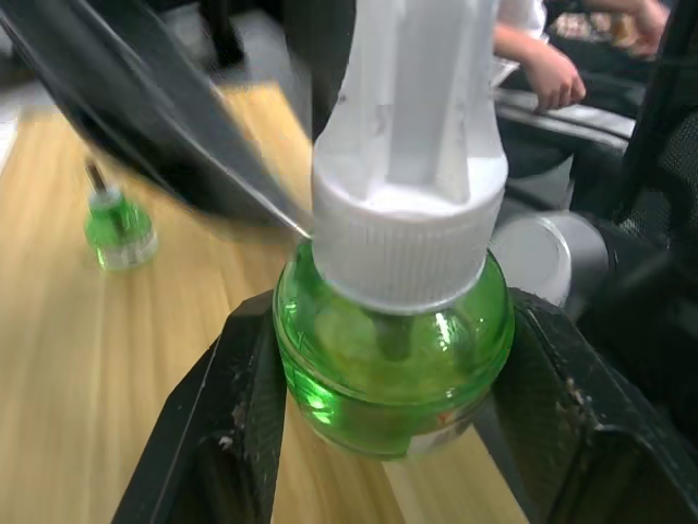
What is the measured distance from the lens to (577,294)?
0.30m

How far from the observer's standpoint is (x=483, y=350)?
0.223 ft

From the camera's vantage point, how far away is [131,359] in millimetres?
229

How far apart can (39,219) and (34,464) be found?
19.4 centimetres

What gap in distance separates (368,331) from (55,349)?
23.9cm

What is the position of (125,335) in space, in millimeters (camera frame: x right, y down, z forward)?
(-125, 42, 240)

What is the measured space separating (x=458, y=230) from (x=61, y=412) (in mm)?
229

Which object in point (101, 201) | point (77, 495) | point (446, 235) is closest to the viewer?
point (446, 235)

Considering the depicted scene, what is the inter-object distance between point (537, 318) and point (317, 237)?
4.0 cm

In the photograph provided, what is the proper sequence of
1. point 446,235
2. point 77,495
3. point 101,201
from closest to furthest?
1. point 446,235
2. point 77,495
3. point 101,201

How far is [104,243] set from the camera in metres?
0.28

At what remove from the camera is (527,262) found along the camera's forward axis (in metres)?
0.31

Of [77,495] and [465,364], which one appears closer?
[465,364]

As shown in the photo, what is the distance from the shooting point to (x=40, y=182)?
13.75 inches

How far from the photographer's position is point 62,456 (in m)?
0.19

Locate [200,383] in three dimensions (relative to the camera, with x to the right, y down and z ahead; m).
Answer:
(-0.022, 0.018, 0.063)

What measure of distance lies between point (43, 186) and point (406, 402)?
0.39 m

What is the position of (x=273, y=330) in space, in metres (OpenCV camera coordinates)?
(-0.013, 0.012, 0.075)

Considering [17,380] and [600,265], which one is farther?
[600,265]

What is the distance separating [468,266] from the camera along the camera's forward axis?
59 mm

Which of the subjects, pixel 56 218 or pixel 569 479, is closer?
pixel 569 479

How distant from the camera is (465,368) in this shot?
0.07 m

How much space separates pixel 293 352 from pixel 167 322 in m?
0.20
